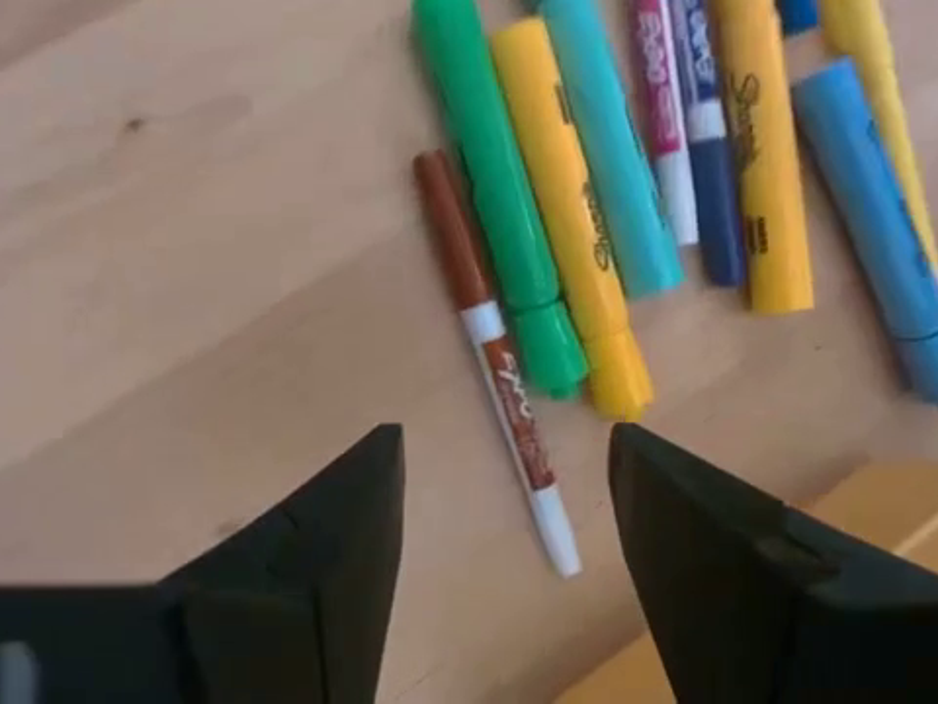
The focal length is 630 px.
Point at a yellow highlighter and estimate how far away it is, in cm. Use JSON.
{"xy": [622, 392], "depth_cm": 18.9}
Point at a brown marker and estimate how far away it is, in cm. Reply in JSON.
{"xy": [430, 165], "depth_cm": 18.7}
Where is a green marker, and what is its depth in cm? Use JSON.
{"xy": [512, 206], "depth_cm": 18.3}
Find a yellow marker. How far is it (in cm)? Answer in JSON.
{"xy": [753, 51], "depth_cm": 19.1}
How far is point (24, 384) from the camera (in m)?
0.175
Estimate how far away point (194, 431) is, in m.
0.186
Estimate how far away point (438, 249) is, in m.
0.199
